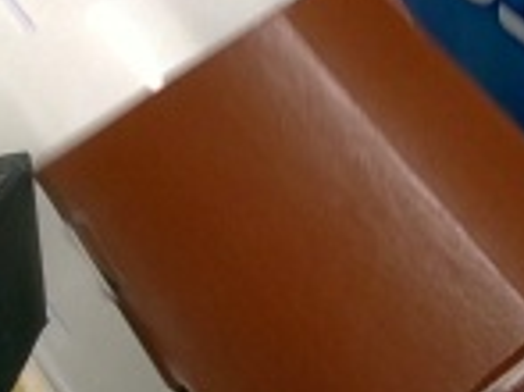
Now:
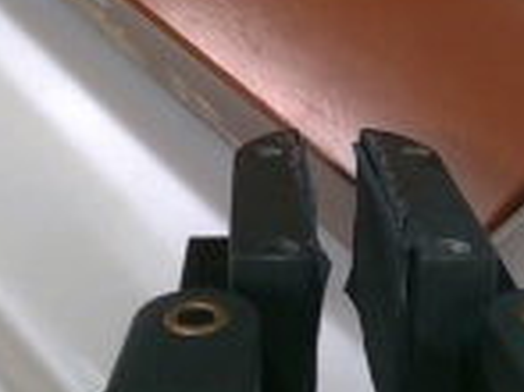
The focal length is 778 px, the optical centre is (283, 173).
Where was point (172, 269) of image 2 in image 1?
out of view
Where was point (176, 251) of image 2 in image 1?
out of view
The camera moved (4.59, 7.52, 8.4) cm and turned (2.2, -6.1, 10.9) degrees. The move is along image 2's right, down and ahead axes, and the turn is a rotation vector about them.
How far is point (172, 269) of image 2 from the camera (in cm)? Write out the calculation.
Same point in image 1: out of view, so can't triangulate
Depth by eye ~ 16.6 cm
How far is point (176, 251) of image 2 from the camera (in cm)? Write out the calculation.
Same point in image 1: out of view, so can't triangulate
Depth by eye ~ 16.8 cm
